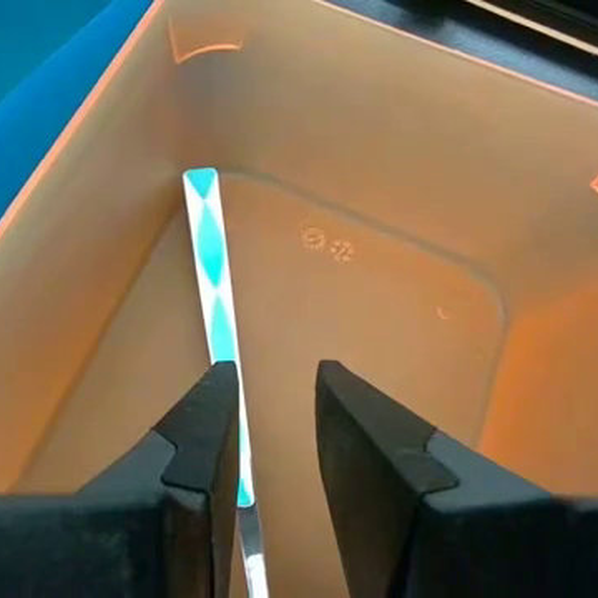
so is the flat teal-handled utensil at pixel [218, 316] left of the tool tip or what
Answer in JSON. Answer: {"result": true}
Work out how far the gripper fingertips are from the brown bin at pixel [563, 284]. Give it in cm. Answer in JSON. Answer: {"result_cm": 8.9}
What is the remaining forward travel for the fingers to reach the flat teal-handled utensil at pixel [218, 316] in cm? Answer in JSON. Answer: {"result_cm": 4.6}
